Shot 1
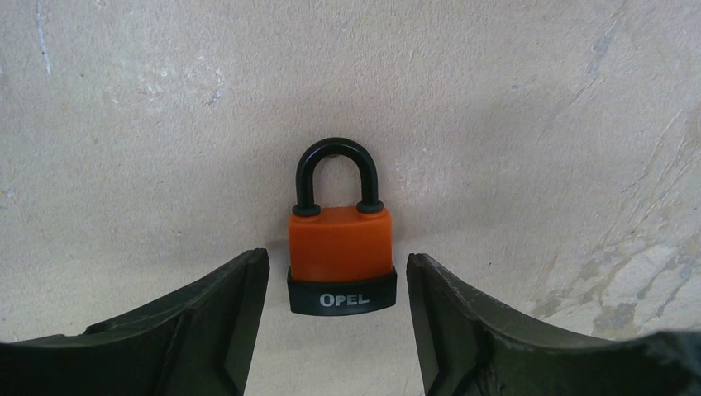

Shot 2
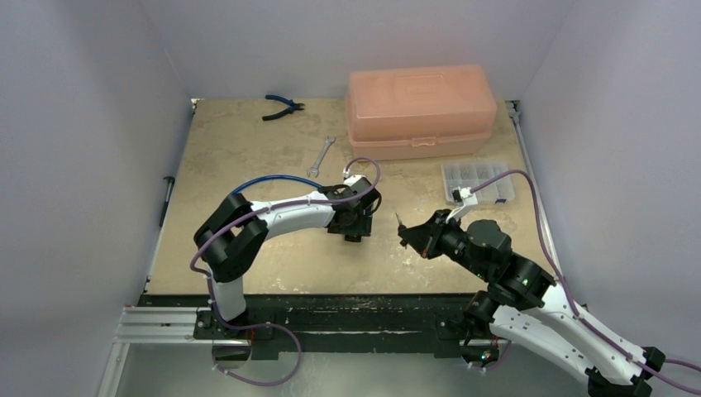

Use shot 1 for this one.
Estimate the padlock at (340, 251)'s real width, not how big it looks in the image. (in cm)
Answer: It measures about 4.1 cm.
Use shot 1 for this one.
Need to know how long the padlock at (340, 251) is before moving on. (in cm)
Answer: around 7.2 cm
